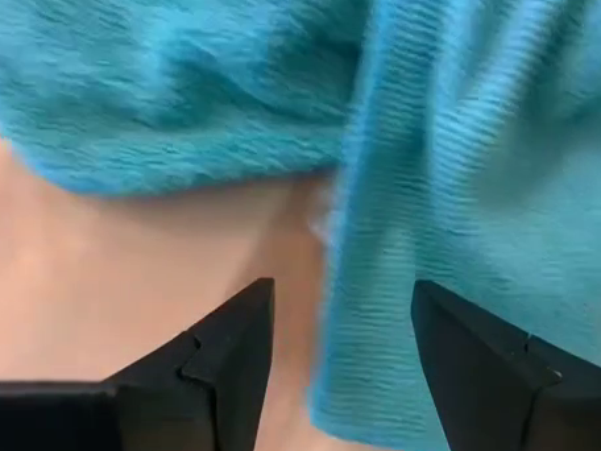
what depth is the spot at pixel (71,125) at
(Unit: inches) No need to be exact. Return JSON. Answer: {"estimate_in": 5}
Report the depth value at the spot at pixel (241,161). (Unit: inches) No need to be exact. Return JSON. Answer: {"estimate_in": 5}
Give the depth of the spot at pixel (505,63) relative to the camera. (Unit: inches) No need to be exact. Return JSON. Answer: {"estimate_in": 4}
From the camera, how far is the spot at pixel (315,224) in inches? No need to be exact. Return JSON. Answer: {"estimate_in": 5}
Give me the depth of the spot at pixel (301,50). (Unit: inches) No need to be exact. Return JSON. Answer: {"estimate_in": 5}
